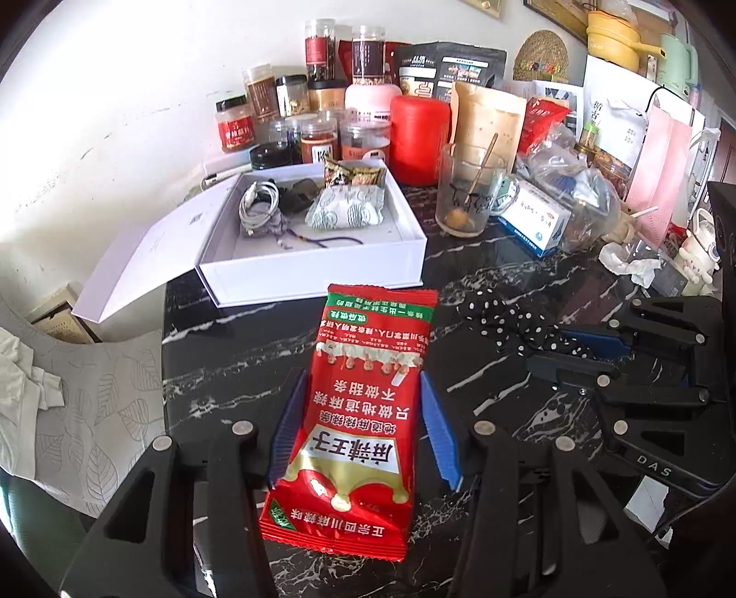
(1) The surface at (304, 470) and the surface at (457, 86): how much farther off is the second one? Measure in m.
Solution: approx. 0.254 metres
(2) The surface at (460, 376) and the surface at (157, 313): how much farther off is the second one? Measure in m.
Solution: approx. 0.384 metres
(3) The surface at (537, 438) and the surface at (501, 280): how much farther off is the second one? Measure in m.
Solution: approx. 0.126 metres
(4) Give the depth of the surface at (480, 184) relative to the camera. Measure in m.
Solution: approx. 0.296 metres
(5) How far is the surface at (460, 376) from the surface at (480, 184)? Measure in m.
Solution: approx. 0.219 metres
